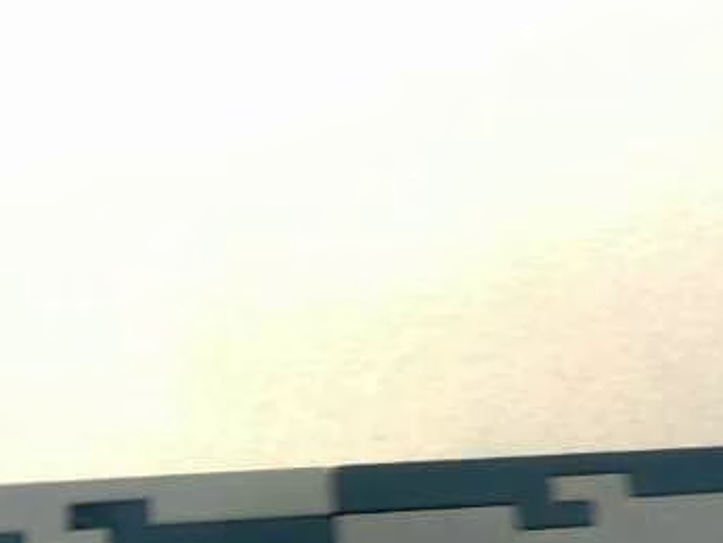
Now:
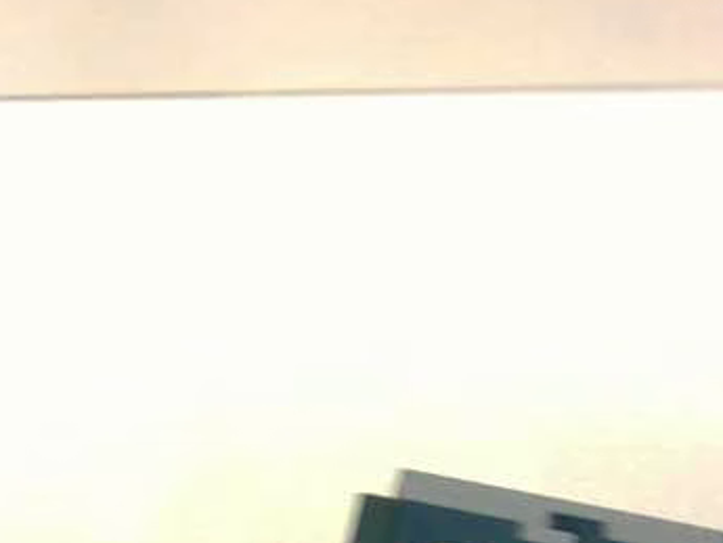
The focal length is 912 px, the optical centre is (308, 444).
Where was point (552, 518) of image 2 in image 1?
[72, 513]
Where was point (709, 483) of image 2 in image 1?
[404, 344]
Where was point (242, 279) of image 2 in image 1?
out of view
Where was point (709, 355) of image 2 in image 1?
[388, 173]
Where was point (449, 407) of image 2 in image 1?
[57, 326]
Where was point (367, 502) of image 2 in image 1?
out of view
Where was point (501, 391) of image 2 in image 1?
[124, 286]
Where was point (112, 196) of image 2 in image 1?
out of view
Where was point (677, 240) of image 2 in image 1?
[333, 26]
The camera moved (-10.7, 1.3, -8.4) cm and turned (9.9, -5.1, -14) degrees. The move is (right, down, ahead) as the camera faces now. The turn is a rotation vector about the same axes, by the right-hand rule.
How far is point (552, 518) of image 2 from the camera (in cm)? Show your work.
In image 1: (72, 513)
Lens distortion: small
With the camera's turn undone = (72, 513) rotated by (-9.9, 5.1, 14) degrees = (123, 620)
Parallax in x = 123 - 552 = -429 px
Pixels from centre = 123 - 308 = -185 px
Depth = (focal length * move right - pixels from centre * move ahead) / parallax = (912 * (-10.7) - (-185) * (-8.4)) / (-429) = (-9758.4 - 1554) / (-429) = -11312.4 / (-429) = 26.4 cm
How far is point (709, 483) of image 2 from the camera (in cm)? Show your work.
In image 1: (404, 344)
Lens distortion: small
With the camera's turn undone = (404, 344) rotated by (-9.9, 5.1, 14) degrees = (489, 537)
Parallax in x = 489 - 709 = -220 px
Pixels from centre = 489 - 308 = 181 px
Depth = (focal length * move right - pixels from centre * move ahead) / parallax = (912 * (-10.7) - 181 * (-8.4)) / (-220) = (-9758.4 - (-1520.4)) / (-220) = -8238 / (-220) = 37.4 cm
